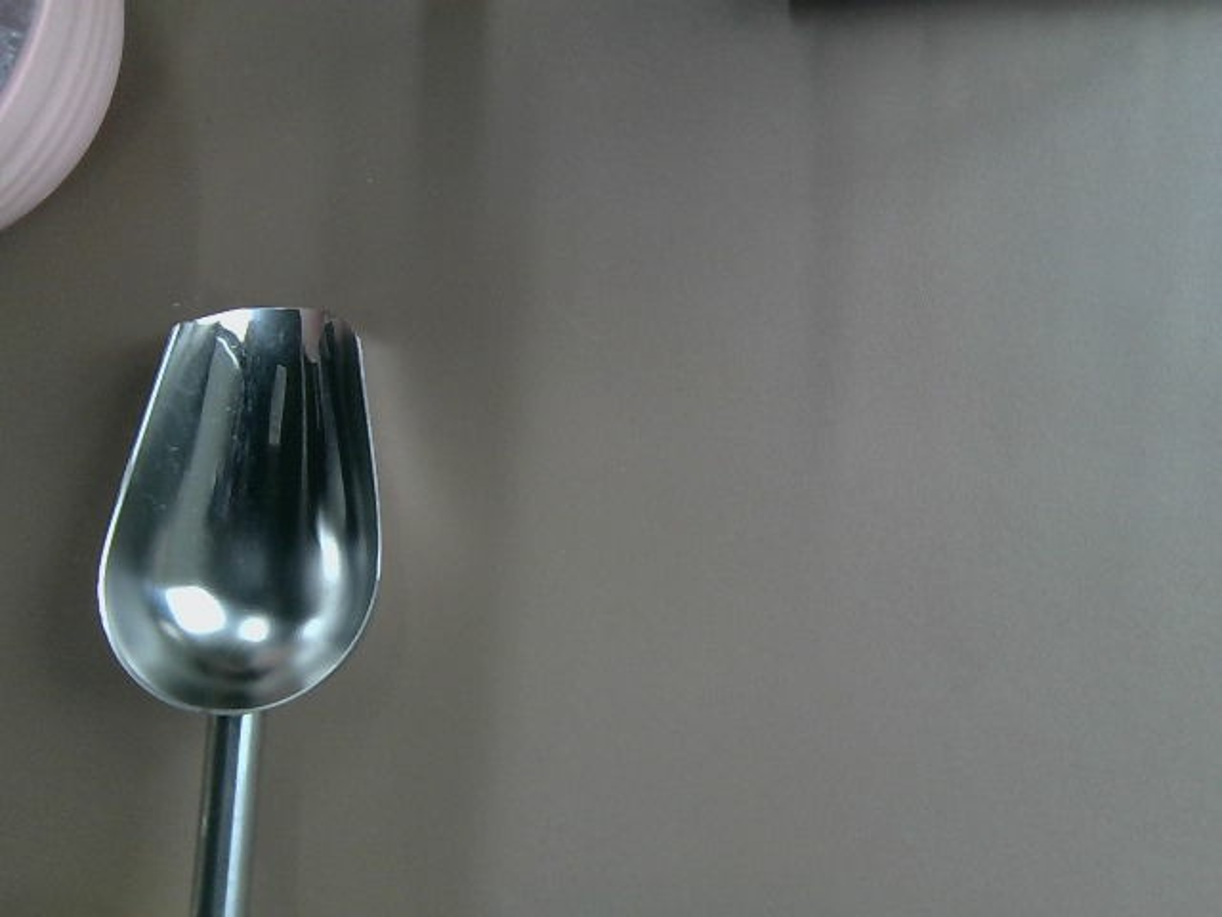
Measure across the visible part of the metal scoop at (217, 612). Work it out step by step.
True size ≈ 9.0 cm
Edges: (100, 612), (371, 612)
Size in pixels = 371 − 100 = 271 px
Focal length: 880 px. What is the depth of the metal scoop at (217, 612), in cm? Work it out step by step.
Distance = focal length × true size ÷ size in pixels = 880 × 9.0 ÷ 271 = 29.2 cm
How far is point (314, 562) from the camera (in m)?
0.320
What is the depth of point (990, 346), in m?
0.336
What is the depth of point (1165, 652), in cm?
33.6
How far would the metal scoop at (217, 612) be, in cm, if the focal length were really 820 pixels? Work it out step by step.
Distance = focal length × true size ÷ size in pixels = 820 × 9.0 ÷ 271 = 27.2 cm
